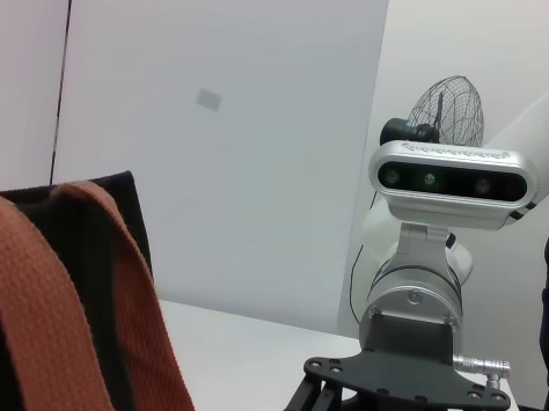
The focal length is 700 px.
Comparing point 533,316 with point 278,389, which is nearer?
point 278,389

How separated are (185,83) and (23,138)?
8.02 inches

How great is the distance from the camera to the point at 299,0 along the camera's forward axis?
0.844 m

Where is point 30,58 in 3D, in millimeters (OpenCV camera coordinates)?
(-281, -170, 818)

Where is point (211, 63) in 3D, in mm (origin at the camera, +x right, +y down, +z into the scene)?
(-77, -174, 866)

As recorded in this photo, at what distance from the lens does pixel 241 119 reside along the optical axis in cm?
87.3

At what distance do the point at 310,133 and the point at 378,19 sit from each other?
0.507 feet

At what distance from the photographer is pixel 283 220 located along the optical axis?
0.886 metres

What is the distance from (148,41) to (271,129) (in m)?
0.185

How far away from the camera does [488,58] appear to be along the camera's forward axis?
80.48 inches

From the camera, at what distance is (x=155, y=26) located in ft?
2.837

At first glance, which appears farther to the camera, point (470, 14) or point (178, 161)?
point (470, 14)

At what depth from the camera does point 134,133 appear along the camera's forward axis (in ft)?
2.910

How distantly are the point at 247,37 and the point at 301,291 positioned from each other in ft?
1.053

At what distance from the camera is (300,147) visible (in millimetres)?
871

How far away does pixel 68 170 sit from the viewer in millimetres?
899

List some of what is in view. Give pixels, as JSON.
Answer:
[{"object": "fan", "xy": [444, 112]}]
